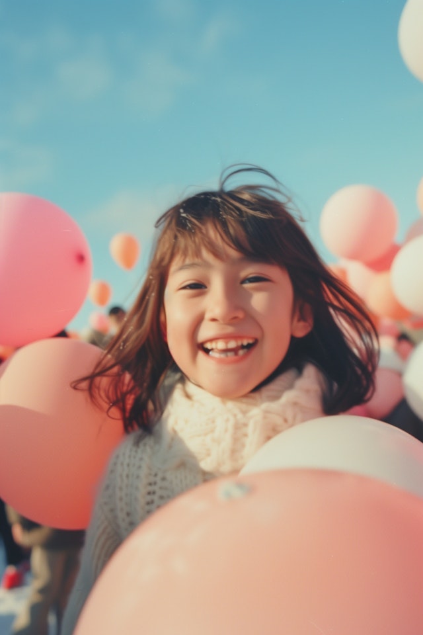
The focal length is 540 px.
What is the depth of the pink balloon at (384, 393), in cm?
291.4
